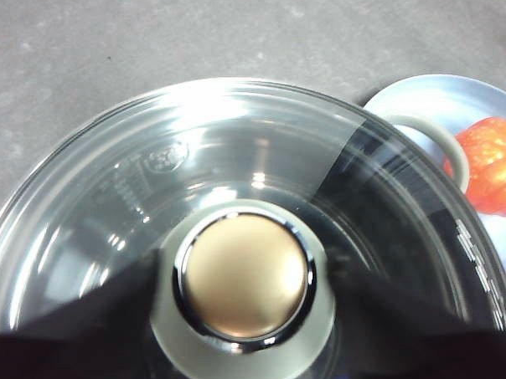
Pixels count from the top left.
How far past the fingertips, in the pointing direction, is the lid at (253, 180)? I need it in centimeters.
11 centimeters.
How much more forward travel do the fingers need to be level with the plate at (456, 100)? I need it in centimeters.
26 centimeters.
How far do I need to slide sideways to line up with the plate? I need it in centimeters.
Right 20 centimeters.
